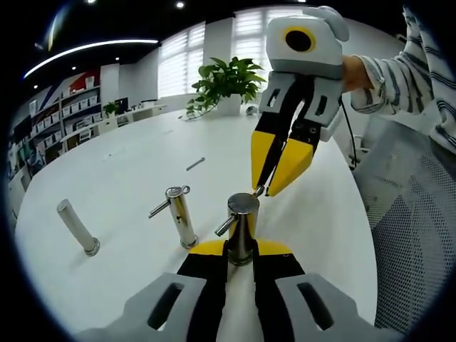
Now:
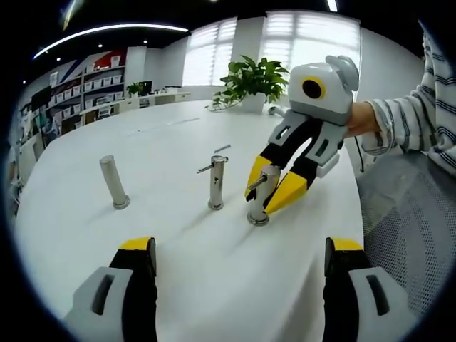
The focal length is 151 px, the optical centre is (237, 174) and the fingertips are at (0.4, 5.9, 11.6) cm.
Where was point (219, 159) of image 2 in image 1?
[175, 193]
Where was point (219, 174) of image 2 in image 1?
[179, 212]
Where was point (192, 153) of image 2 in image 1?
[166, 172]
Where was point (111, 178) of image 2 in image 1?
[73, 224]
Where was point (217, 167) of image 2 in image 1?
[175, 204]
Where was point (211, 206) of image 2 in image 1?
[185, 245]
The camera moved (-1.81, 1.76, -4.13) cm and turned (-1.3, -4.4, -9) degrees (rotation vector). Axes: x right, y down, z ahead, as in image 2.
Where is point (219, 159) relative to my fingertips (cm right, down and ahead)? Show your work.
Match in image 1: (175, 193)
Lens distortion: too large to triangulate
Estimated depth ≈ 14.5 cm
Right of the camera = (x - centre x) × depth / focal length = (219 - 237) × 14.5 / 151 = -1.7 cm
Down from the camera = (y - centre y) × depth / focal length = (159 - 174) × 14.5 / 151 = -1.4 cm
From the fingertips = (right, down, depth) - fingertips = (-1.7, -1.4, 14.5) - (0.4, 5.9, 11.6) = (-2.1, -7.3, 2.9) cm
Between the fingers? no
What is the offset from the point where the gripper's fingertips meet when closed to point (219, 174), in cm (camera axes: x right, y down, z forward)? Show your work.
Match in image 1: (179, 212)
Lens distortion: too large to triangulate
Estimated depth ≈ 14.9 cm
Right of the camera = (x - centre x) × depth / focal length = (219 - 237) × 14.9 / 151 = -1.8 cm
Down from the camera = (y - centre y) × depth / focal length = (174 - 174) × 14.9 / 151 = 0.0 cm
From the fingertips = (right, down, depth) - fingertips = (-1.8, 0.0, 14.9) - (0.4, 5.9, 11.6) = (-2.2, -5.9, 3.3) cm
Between the fingers? no
